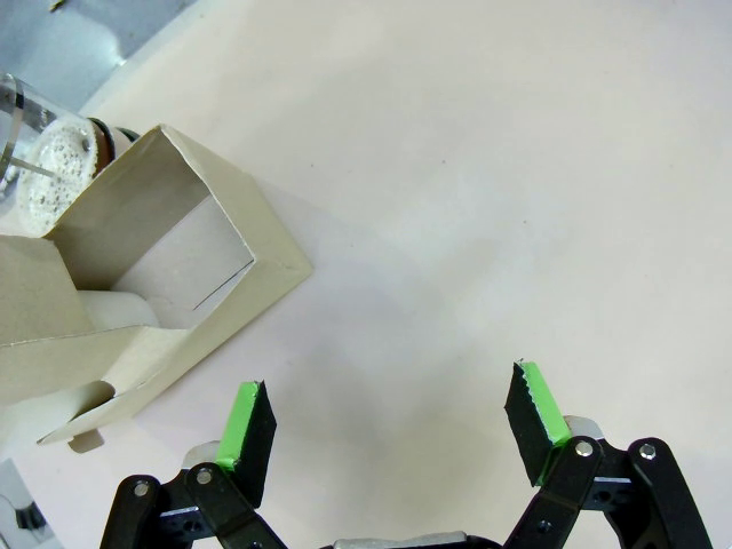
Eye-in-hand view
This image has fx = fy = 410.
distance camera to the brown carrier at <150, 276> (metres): 0.267
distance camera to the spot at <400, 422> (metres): 0.236
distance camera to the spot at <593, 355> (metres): 0.220
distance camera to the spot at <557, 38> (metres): 0.232
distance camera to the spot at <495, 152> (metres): 0.236
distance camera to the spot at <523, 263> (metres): 0.230
